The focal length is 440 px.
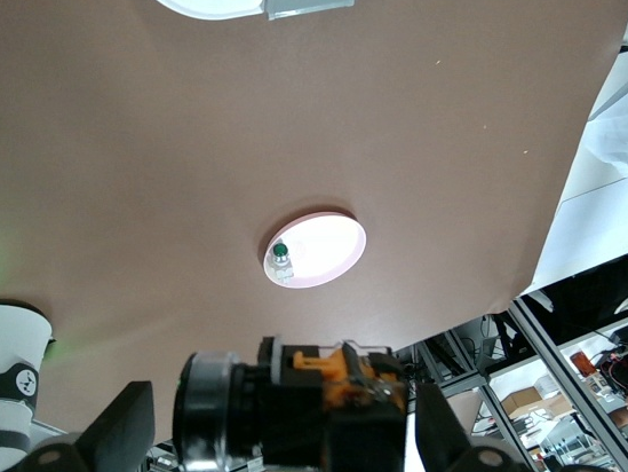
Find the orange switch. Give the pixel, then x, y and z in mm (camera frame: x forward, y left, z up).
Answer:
(338, 383), at (146, -8, -49)

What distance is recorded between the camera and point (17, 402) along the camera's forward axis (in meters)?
0.581

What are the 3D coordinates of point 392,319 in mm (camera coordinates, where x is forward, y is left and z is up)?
(1078, -192, -202)

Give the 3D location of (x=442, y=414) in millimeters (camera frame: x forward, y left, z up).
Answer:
(127, -37, -51)

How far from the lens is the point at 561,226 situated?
101.4 cm

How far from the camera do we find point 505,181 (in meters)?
0.812

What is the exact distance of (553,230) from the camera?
1.018 meters

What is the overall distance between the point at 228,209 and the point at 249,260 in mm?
131

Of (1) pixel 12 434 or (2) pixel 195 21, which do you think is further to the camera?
(1) pixel 12 434

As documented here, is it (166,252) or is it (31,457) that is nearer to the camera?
(31,457)

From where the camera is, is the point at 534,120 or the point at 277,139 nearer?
the point at 277,139

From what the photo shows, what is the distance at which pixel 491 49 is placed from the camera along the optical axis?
0.587 m

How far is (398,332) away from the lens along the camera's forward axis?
114.3cm

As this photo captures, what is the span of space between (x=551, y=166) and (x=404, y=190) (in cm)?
30.8

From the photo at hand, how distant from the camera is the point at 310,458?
14.4cm

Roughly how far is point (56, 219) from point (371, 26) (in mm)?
458

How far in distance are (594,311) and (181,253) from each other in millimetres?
1887

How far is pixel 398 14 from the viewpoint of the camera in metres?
0.509
